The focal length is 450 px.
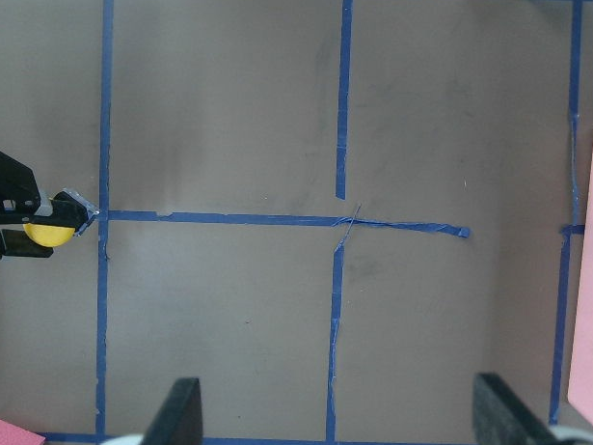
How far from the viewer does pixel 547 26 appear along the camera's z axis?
17.69 inches

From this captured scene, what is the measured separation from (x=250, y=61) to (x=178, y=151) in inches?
4.56

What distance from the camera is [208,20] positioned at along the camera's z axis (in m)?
0.452

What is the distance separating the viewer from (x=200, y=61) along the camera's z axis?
0.453m

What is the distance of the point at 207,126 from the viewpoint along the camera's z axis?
1.493 ft

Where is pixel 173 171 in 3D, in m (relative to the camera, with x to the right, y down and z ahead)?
(-0.125, -0.052, 0.457)

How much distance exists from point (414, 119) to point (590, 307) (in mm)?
253

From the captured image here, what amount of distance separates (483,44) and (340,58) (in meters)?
0.145

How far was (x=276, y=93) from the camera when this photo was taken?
0.453 meters

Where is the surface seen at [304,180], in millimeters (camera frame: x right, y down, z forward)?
(8, -43, 456)

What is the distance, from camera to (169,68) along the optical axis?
0.454 m

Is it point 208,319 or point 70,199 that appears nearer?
point 70,199

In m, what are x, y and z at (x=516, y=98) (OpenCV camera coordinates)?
(0.223, -0.125, 0.452)

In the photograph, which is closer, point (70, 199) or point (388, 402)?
point (70, 199)

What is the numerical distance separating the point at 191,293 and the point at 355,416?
212 millimetres

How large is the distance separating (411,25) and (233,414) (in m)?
0.436

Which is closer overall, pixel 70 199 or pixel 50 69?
pixel 70 199

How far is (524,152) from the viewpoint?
0.453 metres

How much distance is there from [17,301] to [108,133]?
197mm

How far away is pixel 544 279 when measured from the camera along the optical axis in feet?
1.497

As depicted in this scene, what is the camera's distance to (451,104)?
45.2 cm
